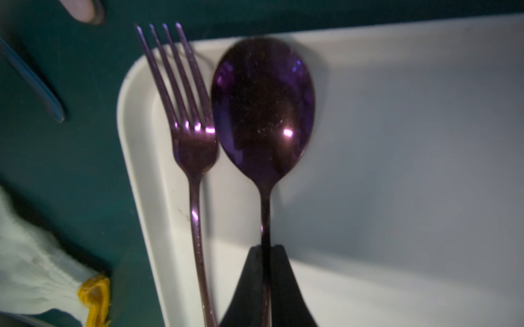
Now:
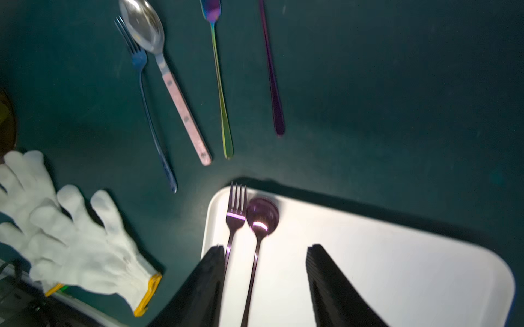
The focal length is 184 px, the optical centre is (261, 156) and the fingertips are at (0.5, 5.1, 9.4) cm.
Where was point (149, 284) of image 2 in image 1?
[81, 297]
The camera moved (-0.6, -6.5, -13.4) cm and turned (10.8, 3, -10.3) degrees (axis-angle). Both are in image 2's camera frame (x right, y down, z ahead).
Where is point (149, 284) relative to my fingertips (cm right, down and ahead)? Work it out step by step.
In image 1: (81, 297)
Lens distortion: small
Corrected for the turn = (81, 297) rotated by (-10.8, -3, 10.3) degrees = (-6, 327)
Shift in x = -6 − 149 = -155 px
Pixels from centre = -6 − 261 = -267 px
Depth = (focal length × move right − pixels from centre × move ahead) / shift = (184 × (-0.6) − (-267) × (-13.4)) / (-155) = (-110.4 − 3577.8) / (-155) = -3688.2 / (-155) = 23.8 cm
Right of the camera ≈ -14.5 cm
Down from the camera ≈ 15.5 cm
Offset = (right, down, depth) − fingertips = (-14.5, 15.5, 23.8) − (0.5, 5.1, 9.4) = (-15.0, 10.4, 14.4) cm
Would closing now pinch that exact spot? no
